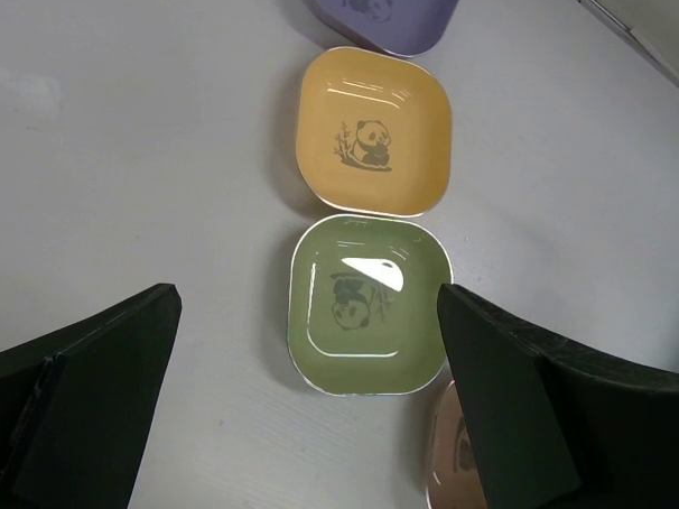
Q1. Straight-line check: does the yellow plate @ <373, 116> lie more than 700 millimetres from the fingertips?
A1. no

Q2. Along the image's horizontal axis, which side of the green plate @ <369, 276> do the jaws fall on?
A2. left

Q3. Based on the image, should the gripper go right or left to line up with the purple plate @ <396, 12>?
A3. right

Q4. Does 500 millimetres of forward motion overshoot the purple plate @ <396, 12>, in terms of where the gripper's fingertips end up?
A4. yes

